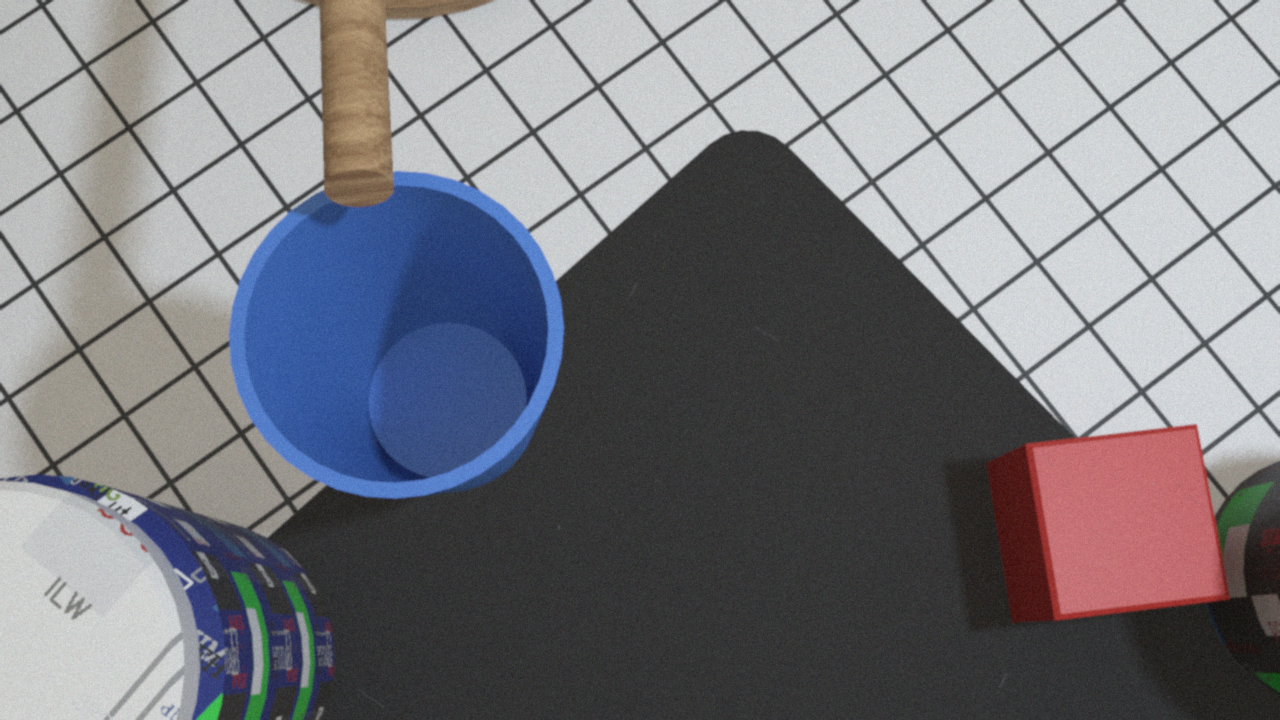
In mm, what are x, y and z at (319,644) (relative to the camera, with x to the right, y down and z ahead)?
(-88, 78, 410)

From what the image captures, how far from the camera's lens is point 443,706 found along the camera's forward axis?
0.434 m

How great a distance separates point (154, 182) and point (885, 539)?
0.249 metres

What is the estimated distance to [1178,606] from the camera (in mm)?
441

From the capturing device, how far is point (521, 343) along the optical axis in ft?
1.173

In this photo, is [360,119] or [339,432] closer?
[360,119]

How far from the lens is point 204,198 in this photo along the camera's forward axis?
46.1 centimetres

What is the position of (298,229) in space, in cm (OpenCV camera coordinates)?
(-6.8, -2.6, 29.9)

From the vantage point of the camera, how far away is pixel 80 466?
0.446 meters

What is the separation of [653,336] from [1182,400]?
0.530 ft

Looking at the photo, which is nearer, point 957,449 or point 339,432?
point 339,432

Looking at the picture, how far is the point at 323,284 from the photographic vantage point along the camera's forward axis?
0.325 metres

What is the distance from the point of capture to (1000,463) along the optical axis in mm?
431

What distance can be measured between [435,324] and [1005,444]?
0.179 metres

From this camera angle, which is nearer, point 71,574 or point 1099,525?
point 71,574

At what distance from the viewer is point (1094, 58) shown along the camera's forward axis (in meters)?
0.473

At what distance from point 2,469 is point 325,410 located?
6.37 inches

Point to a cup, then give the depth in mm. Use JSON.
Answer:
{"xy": [398, 339], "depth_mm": 380}
